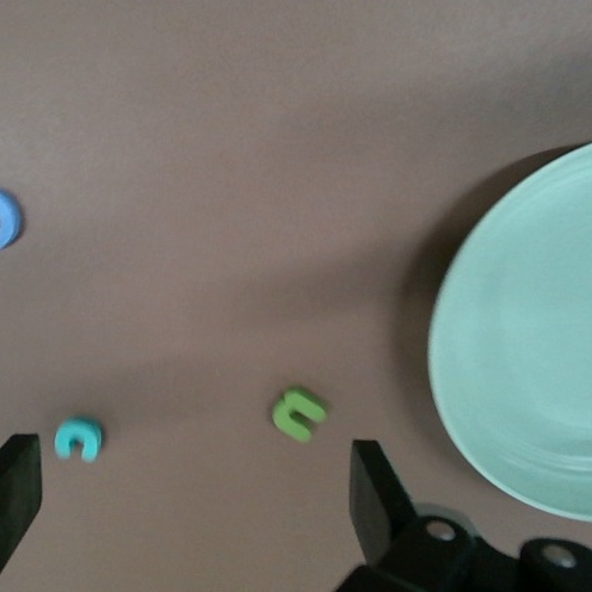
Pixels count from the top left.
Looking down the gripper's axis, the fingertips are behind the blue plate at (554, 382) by 129 millimetres.
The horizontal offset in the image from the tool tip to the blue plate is 187 millimetres to the right.
